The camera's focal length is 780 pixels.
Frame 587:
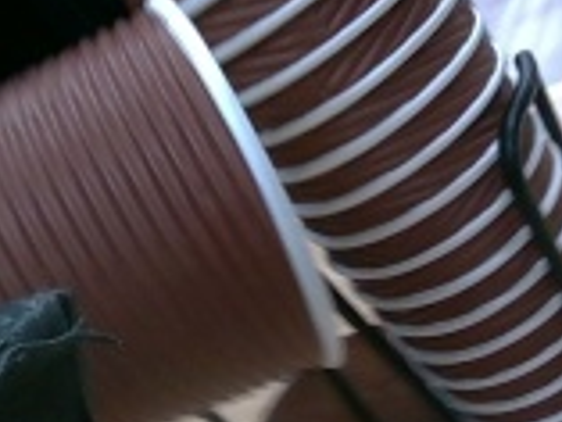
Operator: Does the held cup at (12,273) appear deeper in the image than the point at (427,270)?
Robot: No
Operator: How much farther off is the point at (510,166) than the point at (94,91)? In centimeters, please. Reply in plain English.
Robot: The difference in camera distance, the point at (510,166) minus the point at (94,91), is 7.4 centimetres.
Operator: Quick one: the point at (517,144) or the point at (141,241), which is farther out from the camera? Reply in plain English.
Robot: Of the point at (141,241) and the point at (517,144), the more distant from the viewpoint is the point at (517,144).
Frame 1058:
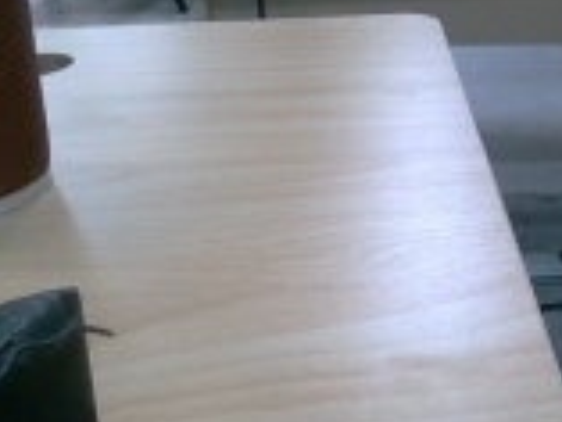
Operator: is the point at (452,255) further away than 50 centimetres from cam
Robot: No
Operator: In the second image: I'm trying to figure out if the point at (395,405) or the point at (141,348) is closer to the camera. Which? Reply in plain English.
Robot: Out of the point at (395,405) and the point at (141,348), closest to the camera is the point at (395,405).
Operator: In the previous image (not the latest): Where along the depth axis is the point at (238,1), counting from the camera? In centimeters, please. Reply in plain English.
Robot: The depth of the point at (238,1) is 20.6 centimetres.
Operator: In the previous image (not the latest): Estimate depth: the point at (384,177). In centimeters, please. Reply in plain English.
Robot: Looking through the camera, the point at (384,177) is about 22.3 centimetres away.
